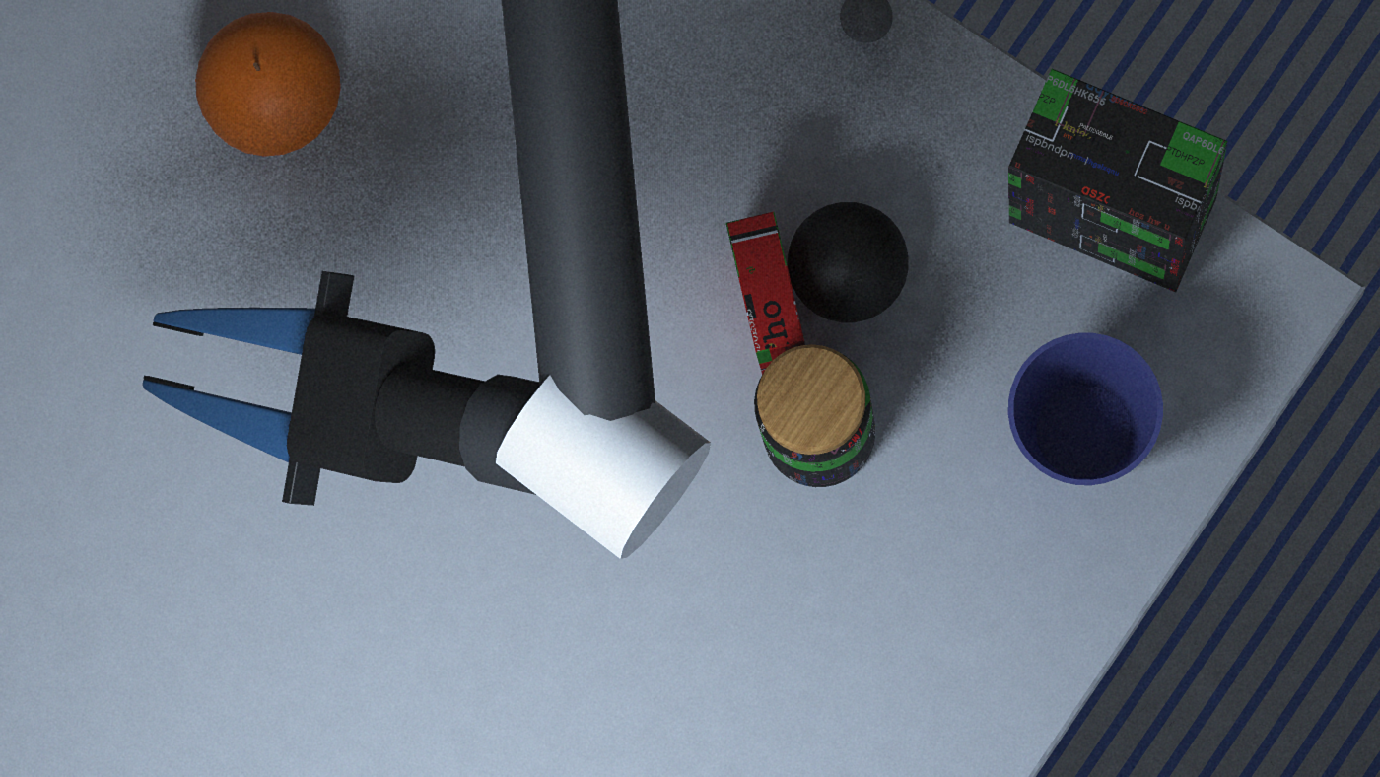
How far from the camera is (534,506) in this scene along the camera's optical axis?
2811 mm

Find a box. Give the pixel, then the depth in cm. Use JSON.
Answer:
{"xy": [1114, 179], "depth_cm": 266.7}

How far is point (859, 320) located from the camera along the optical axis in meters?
2.784

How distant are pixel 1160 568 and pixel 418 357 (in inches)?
18.17

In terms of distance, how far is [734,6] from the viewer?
9.353 feet

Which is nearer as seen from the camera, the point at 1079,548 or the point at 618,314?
the point at 618,314

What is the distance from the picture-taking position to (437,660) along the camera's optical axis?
2800 mm

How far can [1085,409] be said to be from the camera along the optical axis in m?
2.796

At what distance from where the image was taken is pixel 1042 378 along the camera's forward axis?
2.761m

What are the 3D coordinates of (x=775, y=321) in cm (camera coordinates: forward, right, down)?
(273.8, 4.6, -3.6)

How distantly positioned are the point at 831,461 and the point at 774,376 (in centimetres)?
6.1

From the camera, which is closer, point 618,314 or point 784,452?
point 618,314

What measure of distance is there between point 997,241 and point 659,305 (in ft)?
0.627

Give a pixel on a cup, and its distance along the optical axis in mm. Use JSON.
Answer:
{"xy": [1085, 408], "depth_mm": 2797}

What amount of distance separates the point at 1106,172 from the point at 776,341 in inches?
8.10

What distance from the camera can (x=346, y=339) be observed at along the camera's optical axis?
2.569 m

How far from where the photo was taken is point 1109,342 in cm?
272.5

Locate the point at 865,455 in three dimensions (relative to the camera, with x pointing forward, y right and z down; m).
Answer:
(2.777, 0.096, 0.036)

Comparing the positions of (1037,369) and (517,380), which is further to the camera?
(1037,369)
